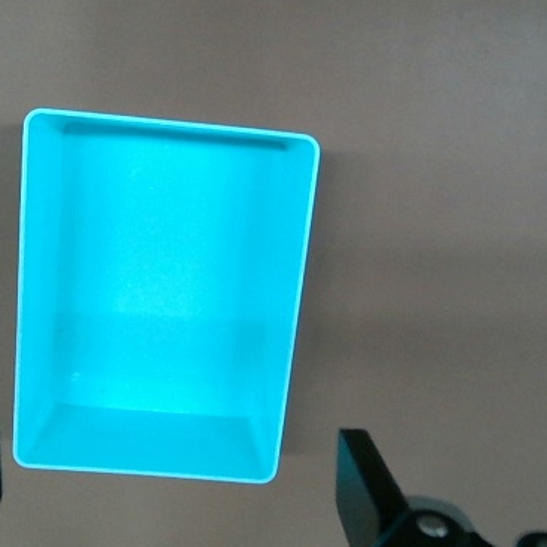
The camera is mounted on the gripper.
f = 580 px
Along the approach vector, what's the offset from the TCP to the bin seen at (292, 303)?
The bin is 12.7 in ahead.
If the jaws kept going straight ahead, would they pass within 2 in of the bin? Answer yes or no.
no
